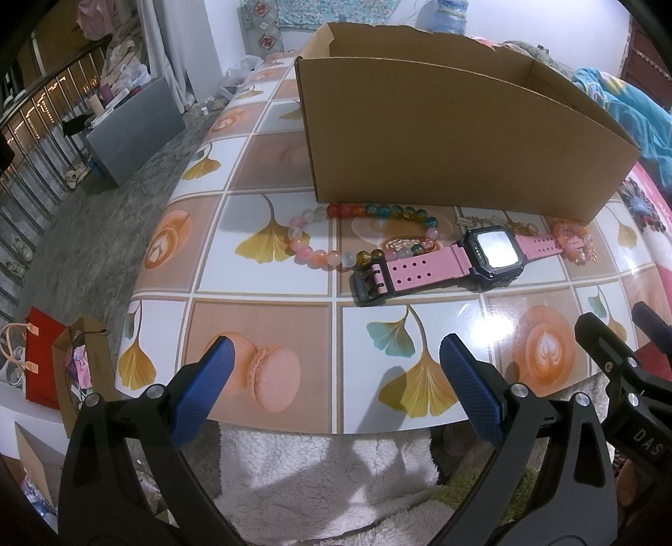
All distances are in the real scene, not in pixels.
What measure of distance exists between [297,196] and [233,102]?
0.864 feet

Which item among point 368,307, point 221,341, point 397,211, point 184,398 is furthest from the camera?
point 397,211

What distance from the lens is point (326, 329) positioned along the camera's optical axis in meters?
0.147

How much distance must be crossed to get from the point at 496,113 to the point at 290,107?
26.2cm

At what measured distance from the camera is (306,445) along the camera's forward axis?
11.7cm

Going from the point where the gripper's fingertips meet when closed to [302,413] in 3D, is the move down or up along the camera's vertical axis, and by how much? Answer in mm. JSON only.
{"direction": "down", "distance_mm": 45}

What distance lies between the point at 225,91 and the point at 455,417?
1852mm

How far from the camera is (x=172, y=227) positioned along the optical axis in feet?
0.620

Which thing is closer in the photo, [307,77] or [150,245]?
[307,77]

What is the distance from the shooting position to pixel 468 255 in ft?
0.505

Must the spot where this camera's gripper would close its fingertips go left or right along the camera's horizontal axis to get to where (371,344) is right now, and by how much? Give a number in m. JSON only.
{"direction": "right", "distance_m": 0.020}

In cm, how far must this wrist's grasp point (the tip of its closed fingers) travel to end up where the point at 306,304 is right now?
3.3

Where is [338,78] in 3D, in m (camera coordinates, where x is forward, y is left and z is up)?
(0.107, 0.000, 0.097)

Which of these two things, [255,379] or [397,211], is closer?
[255,379]

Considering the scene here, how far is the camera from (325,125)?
5.29 inches

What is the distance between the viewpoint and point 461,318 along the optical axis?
14.6 centimetres

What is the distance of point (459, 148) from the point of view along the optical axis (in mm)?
140

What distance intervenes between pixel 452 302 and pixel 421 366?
0.150 ft

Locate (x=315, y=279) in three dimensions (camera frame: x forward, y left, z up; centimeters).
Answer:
(16.4, 1.4, -0.8)

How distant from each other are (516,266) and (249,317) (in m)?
0.179

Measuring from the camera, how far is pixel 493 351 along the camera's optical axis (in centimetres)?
13.3

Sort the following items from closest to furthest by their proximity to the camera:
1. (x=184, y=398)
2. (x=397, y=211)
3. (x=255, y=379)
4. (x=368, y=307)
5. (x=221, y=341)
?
(x=184, y=398) → (x=221, y=341) → (x=255, y=379) → (x=368, y=307) → (x=397, y=211)

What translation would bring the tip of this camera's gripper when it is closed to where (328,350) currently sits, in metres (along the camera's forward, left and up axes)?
(0.010, 0.005, -0.012)

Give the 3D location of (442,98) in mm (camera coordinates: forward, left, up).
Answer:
(111, -58, 93)

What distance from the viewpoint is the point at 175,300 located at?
0.155 meters

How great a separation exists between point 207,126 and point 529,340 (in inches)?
63.77

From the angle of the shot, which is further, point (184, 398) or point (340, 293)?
point (340, 293)
